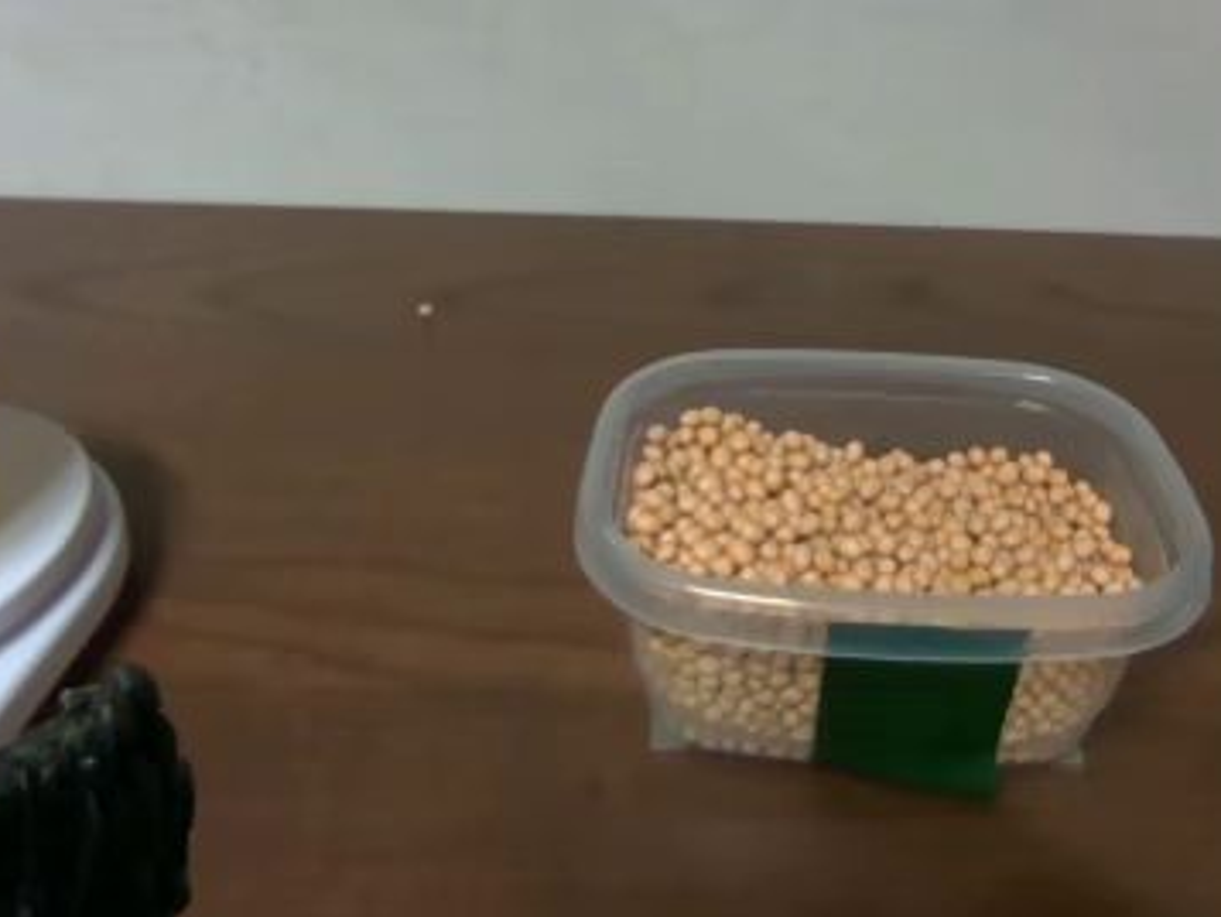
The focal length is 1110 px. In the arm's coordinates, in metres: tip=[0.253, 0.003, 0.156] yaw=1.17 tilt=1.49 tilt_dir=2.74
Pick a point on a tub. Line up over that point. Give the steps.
Tub: pixel (723, 682)
Spot straight below the gripper: below the image
Gap right in the image ≈ 0.003 m
Gap up in the image ≈ 0.139 m
Image right, in the arm's axes = (cos(yaw), sin(yaw)) = (cos(1.17), sin(1.17)) = (0.390, 0.921)
Image up, in the arm's axes = (-sin(yaw), cos(yaw)) = (-0.921, 0.390)
Move = gap right × image right + gap up × image up = 0.003 × (0.390, 0.921) + 0.139 × (-0.921, 0.390) = (-0.127, 0.057) m
Target = tip + move = (0.253, 0.003) + (-0.127, 0.057) = (0.126, 0.060) m
Length of the move = √((-0.127)² + 0.057²) = 0.139 m
Lined up to begin with (within 0.02 m)? 0.139 ≥ 0.02, so no
